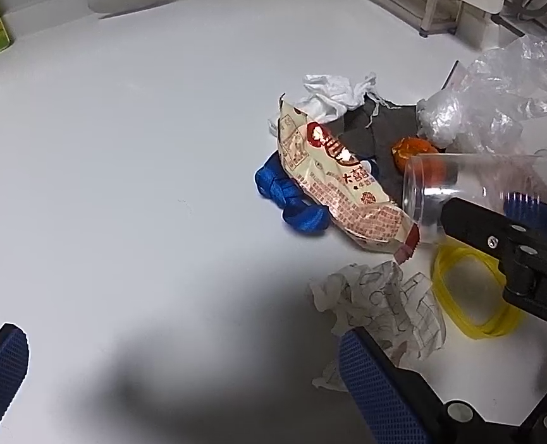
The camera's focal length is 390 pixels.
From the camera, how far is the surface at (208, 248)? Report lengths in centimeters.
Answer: About 22.8 cm.
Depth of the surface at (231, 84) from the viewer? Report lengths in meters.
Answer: The depth is 0.328 m.
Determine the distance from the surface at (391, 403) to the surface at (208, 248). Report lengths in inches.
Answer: Around 6.3 in, point to point.
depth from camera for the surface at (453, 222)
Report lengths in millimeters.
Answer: The surface at (453, 222) sits about 180 mm away.
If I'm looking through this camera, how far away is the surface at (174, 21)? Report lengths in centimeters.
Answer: 40.1 cm, roughly.
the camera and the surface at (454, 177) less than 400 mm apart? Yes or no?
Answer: yes
